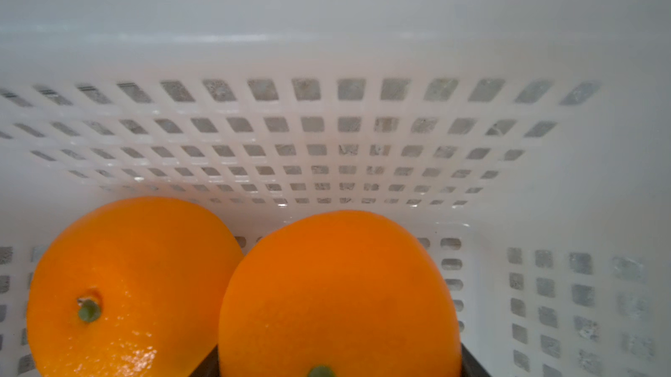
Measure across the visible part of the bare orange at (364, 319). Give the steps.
True span ~ 6.2 cm
Opposite edges: (219, 319), (457, 319)
Span in pixels = 457 - 219 = 238 px
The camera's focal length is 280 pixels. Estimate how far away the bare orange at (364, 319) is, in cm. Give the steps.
Depth = focal length * true span / span in pixels = 280 * 6.2 / 238 = 7.3 cm
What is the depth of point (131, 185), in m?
0.120
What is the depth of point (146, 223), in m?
0.101
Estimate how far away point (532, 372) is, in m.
0.112
